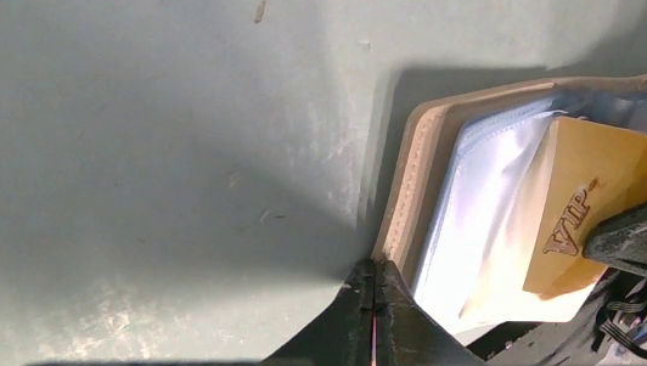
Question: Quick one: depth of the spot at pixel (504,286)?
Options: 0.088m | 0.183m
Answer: 0.183m

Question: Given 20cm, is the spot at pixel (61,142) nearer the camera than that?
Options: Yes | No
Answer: Yes

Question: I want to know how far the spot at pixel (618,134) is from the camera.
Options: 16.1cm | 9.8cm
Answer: 16.1cm

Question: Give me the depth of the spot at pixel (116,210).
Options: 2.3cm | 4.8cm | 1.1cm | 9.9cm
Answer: 9.9cm

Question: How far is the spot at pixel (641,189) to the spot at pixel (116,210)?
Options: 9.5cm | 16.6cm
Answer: 16.6cm

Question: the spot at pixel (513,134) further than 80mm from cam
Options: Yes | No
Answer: Yes

